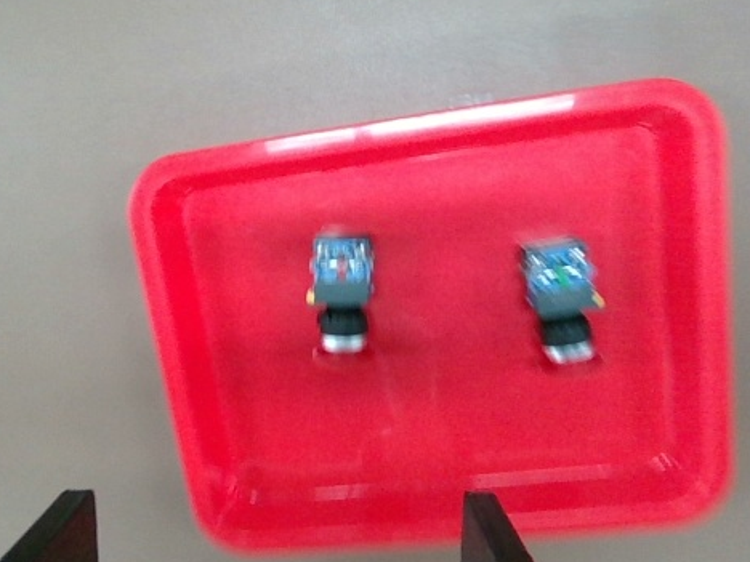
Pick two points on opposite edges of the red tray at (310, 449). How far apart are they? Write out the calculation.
True size: about 33.0 cm
Opposite edges: (165, 378), (727, 290)
Size in pixels = sqrt((727 - 165)^2 + (378 - 290)^2) = 569 px
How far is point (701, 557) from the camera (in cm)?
40.3
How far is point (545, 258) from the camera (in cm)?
35.1
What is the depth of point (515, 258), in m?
0.37
